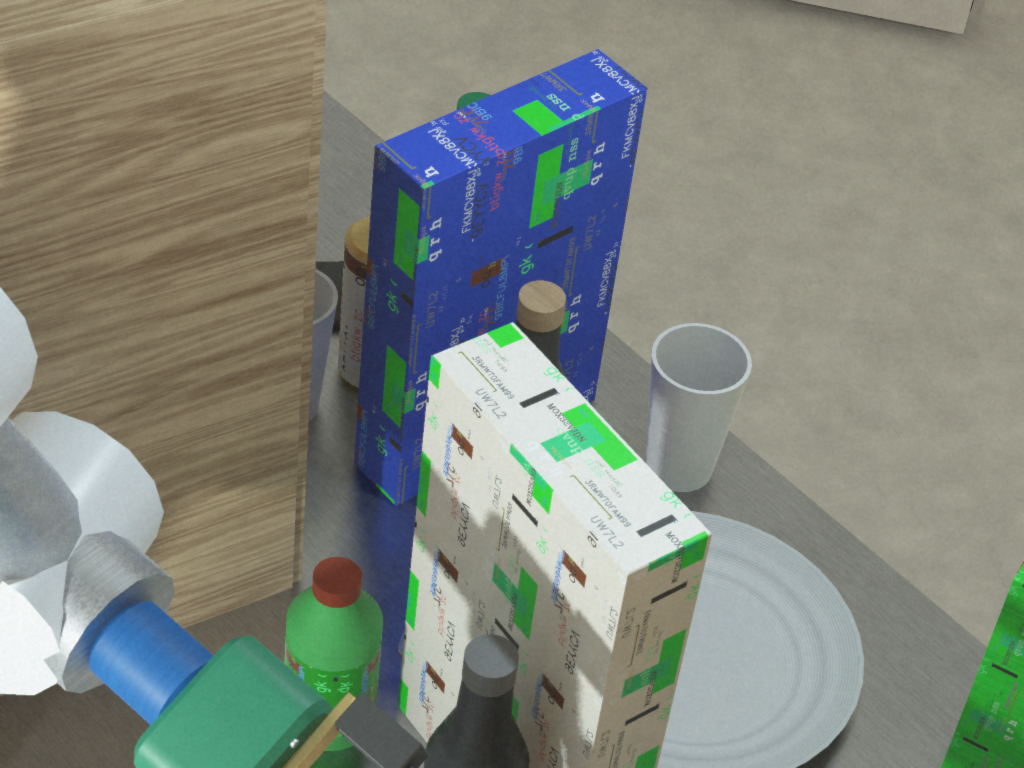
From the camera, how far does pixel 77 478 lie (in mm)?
1193

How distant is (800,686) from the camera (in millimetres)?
1538

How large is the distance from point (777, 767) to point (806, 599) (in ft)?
0.492

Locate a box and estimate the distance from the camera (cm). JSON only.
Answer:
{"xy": [490, 237], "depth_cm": 150.0}

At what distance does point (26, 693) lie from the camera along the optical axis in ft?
3.940

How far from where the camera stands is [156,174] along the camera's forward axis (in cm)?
124.7

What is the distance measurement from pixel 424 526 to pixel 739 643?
0.984 feet

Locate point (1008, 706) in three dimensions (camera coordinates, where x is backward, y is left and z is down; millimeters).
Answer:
(-1432, -310, 201)

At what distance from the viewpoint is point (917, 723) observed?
5.037 ft

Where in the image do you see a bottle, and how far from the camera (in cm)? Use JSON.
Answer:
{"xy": [335, 636], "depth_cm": 140.4}

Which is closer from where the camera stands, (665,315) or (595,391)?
(595,391)

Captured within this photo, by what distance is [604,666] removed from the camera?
1.236 metres

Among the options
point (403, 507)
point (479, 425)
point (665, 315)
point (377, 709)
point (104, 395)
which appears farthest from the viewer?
point (665, 315)

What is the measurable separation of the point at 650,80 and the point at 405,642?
189.2 centimetres

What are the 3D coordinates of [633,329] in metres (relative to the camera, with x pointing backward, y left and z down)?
(-2.869, -0.152, -0.068)

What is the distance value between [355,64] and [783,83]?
60.7 cm

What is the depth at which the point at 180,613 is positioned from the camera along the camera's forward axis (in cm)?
152.1

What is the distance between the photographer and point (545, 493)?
4.009 feet

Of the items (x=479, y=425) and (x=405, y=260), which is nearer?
(x=479, y=425)
